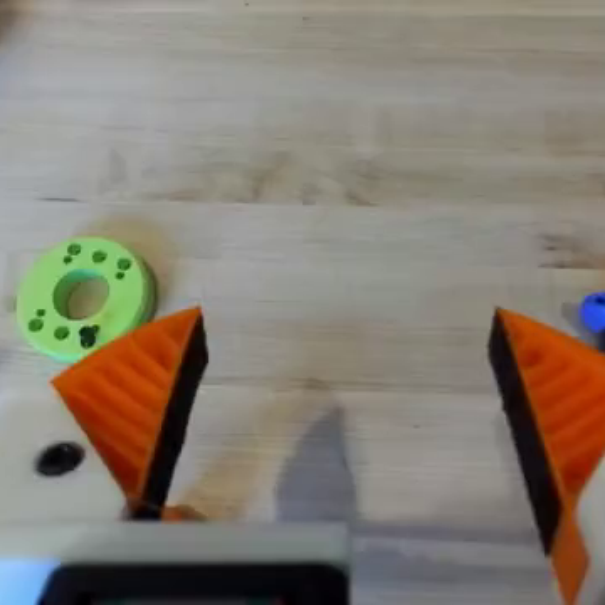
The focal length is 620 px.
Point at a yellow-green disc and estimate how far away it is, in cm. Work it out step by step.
Pixel: (84, 259)
Edges: (20, 329), (141, 260)
Apparent size = √((141 - 20)² + (329 - 260)²) = 139 px
Real size ≈ 9.1 cm
Depth = focal length × real size / apparent size = 620 × 9.1 / 139 = 40.6 cm
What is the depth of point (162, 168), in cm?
47.3
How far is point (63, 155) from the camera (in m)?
0.480
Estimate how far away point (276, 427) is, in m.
0.400
